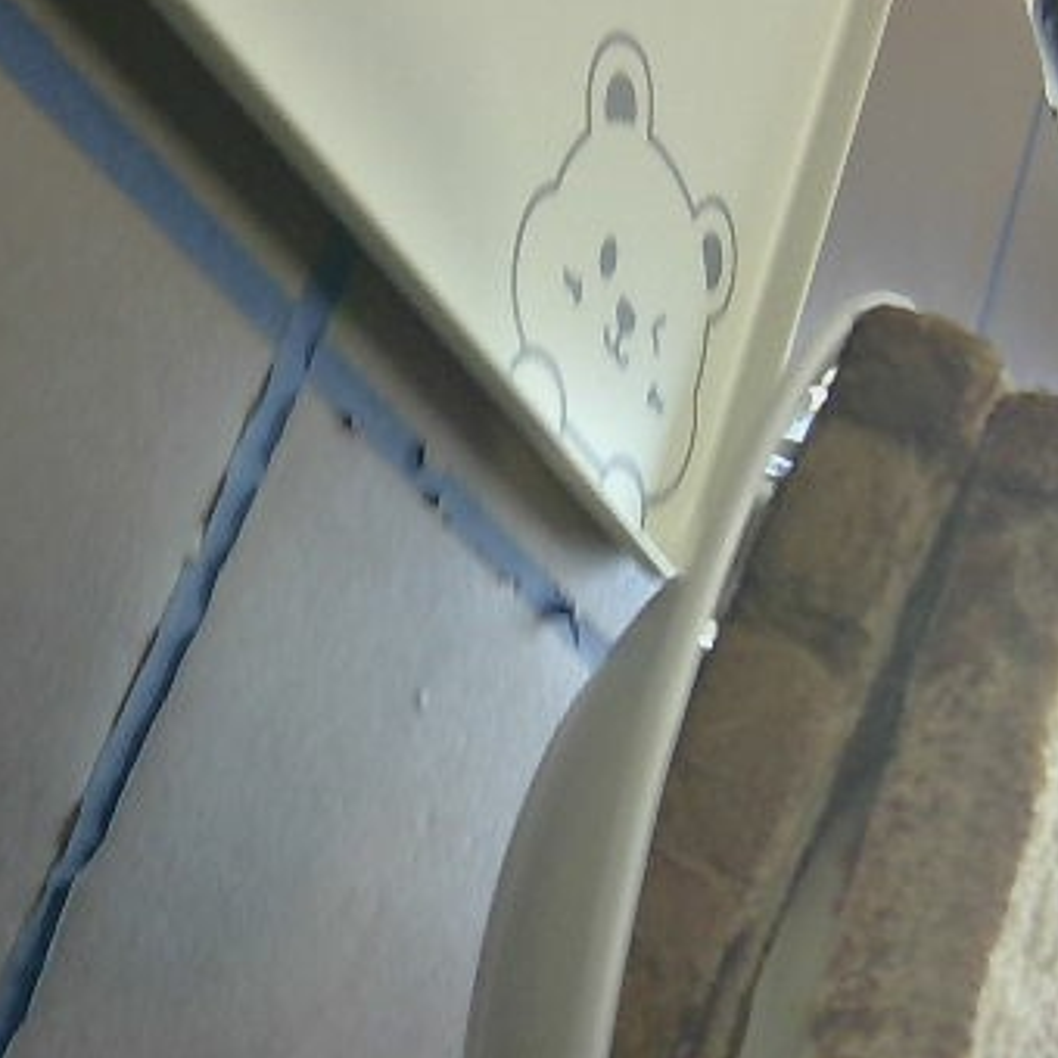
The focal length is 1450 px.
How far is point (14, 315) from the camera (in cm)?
21.9
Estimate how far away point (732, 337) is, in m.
0.43
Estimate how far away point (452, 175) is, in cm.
30.4
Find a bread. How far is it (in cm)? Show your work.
Pixel: (841, 546)
Endpoints: (678, 747), (823, 805)
Size in the image = √((823 − 678)² + (805 − 747)²) = 156 px
True size ≈ 1.6 cm
Distance from the camera = focal length × true size / size in the image = 1450 × 1.6 / 156 = 14.9 cm
